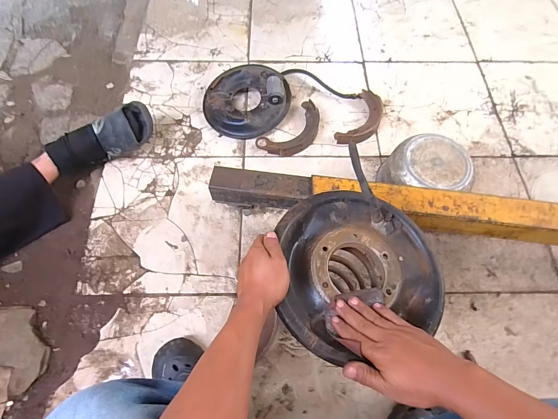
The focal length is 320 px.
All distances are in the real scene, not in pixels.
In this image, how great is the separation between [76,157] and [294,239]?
65.2cm

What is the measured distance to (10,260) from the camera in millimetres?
809

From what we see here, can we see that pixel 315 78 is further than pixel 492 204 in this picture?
Yes

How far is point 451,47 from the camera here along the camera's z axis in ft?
3.823

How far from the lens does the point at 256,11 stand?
1.241 m

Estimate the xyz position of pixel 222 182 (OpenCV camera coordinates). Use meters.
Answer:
(-0.127, -0.060, 0.724)

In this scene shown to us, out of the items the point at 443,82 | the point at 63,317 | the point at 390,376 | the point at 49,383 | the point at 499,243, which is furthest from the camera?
the point at 443,82

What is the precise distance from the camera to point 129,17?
1218 mm

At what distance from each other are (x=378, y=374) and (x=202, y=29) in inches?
49.27

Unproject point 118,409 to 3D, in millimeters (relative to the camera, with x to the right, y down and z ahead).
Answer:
(-140, 174, 275)

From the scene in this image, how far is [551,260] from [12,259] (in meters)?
1.375

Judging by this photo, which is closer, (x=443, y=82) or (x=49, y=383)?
(x=49, y=383)

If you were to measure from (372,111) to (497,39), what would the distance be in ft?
2.052

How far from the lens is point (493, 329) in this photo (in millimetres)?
754

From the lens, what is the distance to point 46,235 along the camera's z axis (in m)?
0.836

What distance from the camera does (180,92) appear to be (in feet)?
3.481

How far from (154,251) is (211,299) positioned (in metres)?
0.195

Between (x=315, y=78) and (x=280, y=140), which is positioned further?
(x=315, y=78)

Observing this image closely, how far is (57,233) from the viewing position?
83.9 centimetres

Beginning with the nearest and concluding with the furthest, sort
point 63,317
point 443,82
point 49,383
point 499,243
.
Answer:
point 49,383
point 63,317
point 499,243
point 443,82

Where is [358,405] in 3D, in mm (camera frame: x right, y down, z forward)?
(167, 411, 661)

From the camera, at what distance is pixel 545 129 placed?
3.321ft

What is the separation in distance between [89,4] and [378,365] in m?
1.540
